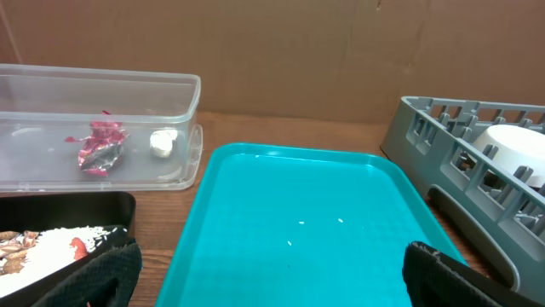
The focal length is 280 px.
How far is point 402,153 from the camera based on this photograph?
0.471m

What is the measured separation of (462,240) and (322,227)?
0.180 m

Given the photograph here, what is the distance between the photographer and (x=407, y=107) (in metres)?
0.469

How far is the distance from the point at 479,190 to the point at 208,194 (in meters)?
0.331

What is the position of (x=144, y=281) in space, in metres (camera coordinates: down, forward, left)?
(0.118, 0.255, 0.120)

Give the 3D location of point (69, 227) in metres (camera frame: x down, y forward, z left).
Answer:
(0.078, 0.294, 0.219)

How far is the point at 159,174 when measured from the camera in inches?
14.35

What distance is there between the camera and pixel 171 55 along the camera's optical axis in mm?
534

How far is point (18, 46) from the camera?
51.3 centimetres

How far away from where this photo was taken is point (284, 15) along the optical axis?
0.512 metres

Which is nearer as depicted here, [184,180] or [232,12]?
[184,180]

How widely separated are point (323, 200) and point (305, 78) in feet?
0.968

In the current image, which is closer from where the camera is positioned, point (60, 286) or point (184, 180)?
point (60, 286)

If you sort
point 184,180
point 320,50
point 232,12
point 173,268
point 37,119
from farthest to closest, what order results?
point 320,50
point 232,12
point 184,180
point 37,119
point 173,268

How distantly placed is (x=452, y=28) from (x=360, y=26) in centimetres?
18.9

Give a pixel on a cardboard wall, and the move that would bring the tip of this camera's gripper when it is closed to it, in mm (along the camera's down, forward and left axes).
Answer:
(272, 51), offset (-235, 448, 0)

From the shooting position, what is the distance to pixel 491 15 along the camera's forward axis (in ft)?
1.764

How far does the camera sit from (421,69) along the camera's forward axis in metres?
0.581
